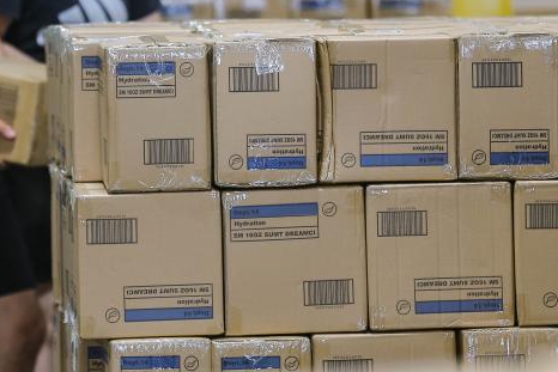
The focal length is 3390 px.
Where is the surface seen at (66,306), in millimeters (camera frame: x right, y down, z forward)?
(-417, 237, 6658)

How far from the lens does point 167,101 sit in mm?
6087

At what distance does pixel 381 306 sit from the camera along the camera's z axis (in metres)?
6.23

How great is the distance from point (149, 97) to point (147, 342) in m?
0.44

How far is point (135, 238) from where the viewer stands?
19.9 ft

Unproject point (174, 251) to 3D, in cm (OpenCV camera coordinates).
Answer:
(-19, 12, 609)

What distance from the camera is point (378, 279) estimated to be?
6.22 meters

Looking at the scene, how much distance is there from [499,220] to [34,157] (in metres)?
1.25

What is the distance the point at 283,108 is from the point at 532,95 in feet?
1.65

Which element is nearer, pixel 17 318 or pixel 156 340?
pixel 156 340

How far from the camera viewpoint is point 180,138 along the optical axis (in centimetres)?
609

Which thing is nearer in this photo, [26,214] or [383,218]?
[383,218]

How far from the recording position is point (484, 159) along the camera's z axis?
6.27m

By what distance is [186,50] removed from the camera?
6.09 meters

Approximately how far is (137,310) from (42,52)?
210 centimetres

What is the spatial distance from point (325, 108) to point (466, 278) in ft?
1.37

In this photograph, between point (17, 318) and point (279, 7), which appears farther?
point (279, 7)

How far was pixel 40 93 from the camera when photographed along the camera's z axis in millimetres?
7035

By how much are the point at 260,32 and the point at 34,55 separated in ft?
5.67

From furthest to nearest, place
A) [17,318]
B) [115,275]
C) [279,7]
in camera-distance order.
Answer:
[279,7], [17,318], [115,275]

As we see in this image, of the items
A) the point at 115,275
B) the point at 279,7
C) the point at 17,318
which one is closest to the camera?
the point at 115,275

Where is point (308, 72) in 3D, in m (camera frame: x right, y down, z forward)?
(0.05, -0.21, 6.17)

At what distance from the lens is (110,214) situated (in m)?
6.06
